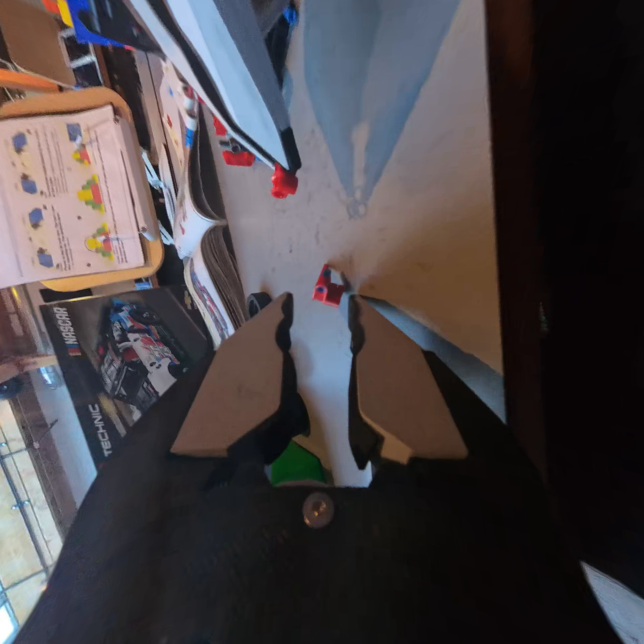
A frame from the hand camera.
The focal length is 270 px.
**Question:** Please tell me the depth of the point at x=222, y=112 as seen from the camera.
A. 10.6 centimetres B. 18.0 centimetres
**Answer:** A. 10.6 centimetres

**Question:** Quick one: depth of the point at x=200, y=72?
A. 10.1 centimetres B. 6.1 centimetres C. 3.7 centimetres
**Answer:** A. 10.1 centimetres

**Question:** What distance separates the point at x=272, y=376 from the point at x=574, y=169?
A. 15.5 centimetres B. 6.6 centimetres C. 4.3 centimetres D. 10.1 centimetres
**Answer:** D. 10.1 centimetres

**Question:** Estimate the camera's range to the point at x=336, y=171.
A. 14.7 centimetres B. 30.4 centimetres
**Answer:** A. 14.7 centimetres

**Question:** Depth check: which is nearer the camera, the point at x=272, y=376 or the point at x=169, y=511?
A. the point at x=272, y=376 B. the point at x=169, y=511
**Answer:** B. the point at x=169, y=511

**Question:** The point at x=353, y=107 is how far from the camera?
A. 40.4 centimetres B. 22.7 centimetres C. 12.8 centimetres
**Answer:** C. 12.8 centimetres

